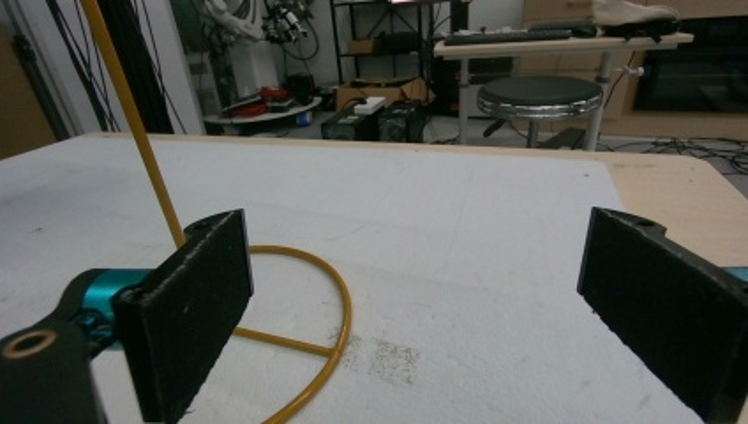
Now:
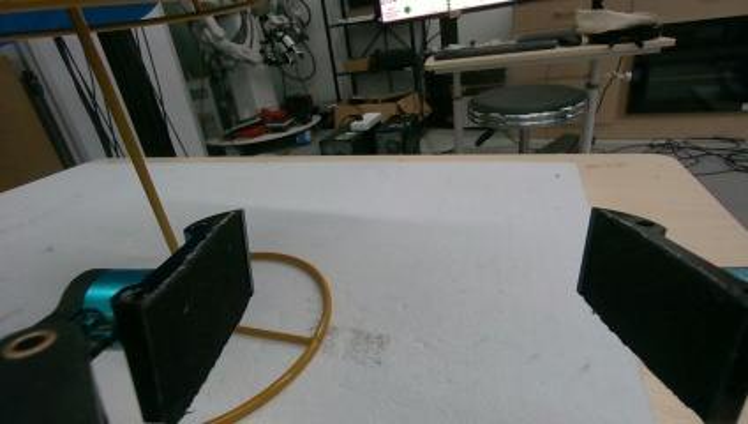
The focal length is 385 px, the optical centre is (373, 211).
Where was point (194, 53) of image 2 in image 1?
[194, 26]
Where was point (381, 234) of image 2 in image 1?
[402, 230]
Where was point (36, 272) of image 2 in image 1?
[23, 256]
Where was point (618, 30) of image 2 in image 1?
[635, 23]
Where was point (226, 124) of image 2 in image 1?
[225, 101]
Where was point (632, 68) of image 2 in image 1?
[642, 63]
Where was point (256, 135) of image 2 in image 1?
[256, 114]
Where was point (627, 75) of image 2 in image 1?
[639, 70]
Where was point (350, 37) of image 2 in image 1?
[355, 18]
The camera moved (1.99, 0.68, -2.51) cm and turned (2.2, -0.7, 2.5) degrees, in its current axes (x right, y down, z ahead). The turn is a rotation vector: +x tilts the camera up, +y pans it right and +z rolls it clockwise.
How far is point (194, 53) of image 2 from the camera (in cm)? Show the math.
Match in image 1: (194, 26)
Lens distortion: small
With the camera's turn undone = (194, 26) rotated by (-2.2, 0.7, -2.5) degrees = (195, 52)
Parallax in x = 195 - 194 = 1 px, too small to triangulate
Depth ≈ 270.3 cm
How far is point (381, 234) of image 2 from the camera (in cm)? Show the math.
Match in image 1: (402, 230)
Lens distortion: small
With the camera's turn undone = (402, 230) rotated by (-2.2, 0.7, -2.5) degrees = (408, 243)
Parallax in x = 408 - 381 = 27 px
Pixels from centre = 408 - 373 = 35 px
Depth = (focal length * move right - pixels from centre * move ahead) / parallax = (385 * 1.99 - 35 * (-2.51)) / 27 = (766.15 - (-87.85)) / 27 = 854 / 27 = 31.6 cm
